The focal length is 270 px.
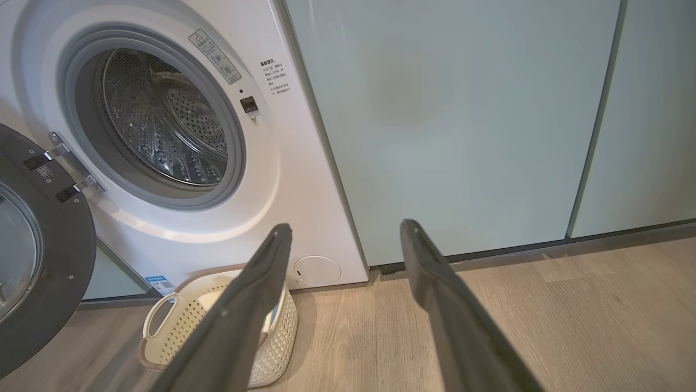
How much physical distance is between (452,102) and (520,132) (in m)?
0.124

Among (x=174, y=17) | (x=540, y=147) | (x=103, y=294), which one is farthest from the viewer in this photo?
(x=103, y=294)

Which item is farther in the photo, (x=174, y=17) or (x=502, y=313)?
(x=502, y=313)

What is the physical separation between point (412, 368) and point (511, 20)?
566 mm

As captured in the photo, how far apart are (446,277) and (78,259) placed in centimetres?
68.2

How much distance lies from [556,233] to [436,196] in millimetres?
277

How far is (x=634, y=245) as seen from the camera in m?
0.556

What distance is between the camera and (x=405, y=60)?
0.344 m

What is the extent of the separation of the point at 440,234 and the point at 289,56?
1.366ft

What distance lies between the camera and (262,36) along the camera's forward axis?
13.10 inches

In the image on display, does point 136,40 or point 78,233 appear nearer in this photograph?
point 136,40

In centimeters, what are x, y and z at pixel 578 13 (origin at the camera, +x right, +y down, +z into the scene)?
(29.2, -23.0, 30.4)

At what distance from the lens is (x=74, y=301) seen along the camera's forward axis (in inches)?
18.61

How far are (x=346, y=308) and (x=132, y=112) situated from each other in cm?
61.8

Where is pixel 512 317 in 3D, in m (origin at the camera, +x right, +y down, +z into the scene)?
(0.332, 0.238, 0.509)

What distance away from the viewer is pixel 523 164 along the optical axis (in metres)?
0.428

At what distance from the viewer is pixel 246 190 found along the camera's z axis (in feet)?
1.658

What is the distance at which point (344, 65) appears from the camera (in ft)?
1.150

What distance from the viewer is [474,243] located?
1.765 feet

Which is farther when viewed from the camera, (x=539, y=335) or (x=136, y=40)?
(x=539, y=335)

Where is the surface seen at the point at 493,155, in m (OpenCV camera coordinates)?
(0.242, -0.068, 0.420)

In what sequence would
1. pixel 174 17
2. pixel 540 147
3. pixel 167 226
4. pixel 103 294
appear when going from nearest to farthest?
pixel 174 17
pixel 540 147
pixel 167 226
pixel 103 294

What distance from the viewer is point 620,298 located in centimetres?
48.1
